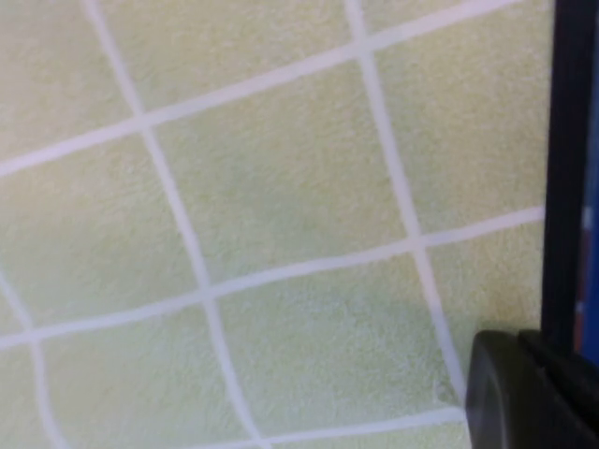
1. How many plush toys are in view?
There are no plush toys in view.
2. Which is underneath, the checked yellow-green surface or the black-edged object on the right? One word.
Surface
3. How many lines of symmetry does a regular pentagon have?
Five lines
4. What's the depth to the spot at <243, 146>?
about 118 millimeters
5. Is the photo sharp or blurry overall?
Somewhat blurry
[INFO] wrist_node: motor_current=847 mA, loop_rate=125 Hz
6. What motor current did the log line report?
The log line reported a motor current of 847 mA.
